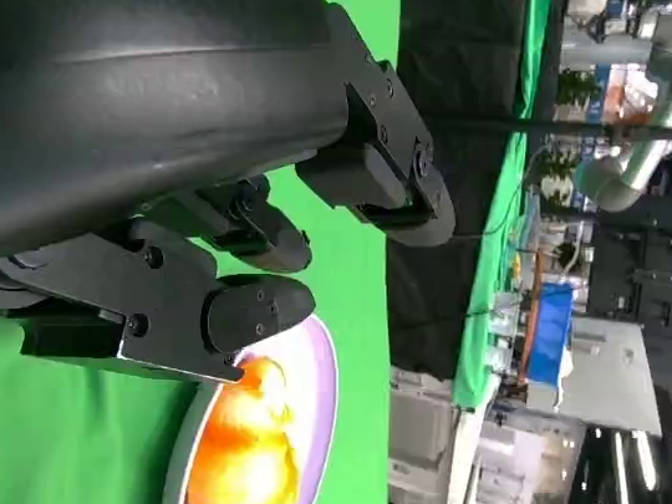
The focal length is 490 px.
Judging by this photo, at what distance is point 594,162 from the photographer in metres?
1.619

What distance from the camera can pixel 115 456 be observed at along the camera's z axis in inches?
8.80

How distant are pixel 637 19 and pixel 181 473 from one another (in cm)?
165.5

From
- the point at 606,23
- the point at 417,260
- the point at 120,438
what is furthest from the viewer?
the point at 606,23

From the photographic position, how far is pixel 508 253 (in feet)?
3.777

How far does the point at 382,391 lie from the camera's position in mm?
653

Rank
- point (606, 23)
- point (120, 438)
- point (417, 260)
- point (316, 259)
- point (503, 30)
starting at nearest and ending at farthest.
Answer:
point (120, 438) < point (316, 259) < point (503, 30) < point (417, 260) < point (606, 23)

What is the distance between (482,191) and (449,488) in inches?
37.26

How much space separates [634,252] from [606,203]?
1.044 metres

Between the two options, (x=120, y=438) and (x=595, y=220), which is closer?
(x=120, y=438)

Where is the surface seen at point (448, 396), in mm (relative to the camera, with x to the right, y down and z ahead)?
(279, 359, 1191)

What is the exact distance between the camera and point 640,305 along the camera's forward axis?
7.627ft

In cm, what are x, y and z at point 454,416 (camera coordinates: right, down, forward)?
(33.6, 46.7, 135.5)

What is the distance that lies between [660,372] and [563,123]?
76.28 inches

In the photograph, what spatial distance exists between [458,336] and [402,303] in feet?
0.491

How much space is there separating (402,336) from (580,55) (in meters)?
1.135

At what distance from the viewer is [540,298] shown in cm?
114.3

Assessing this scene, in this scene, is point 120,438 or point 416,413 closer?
point 120,438

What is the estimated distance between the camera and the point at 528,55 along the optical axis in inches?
33.77

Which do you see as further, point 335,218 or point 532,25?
point 532,25

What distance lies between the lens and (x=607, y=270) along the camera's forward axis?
2.442 metres

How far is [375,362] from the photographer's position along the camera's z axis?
0.597m

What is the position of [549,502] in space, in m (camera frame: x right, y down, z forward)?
(2.359, 2.778, 5.176)
